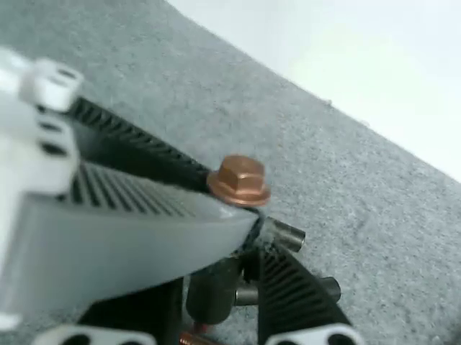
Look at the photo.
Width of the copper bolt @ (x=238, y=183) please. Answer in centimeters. about 2.1 centimeters
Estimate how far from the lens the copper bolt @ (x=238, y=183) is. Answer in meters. about 0.112 meters
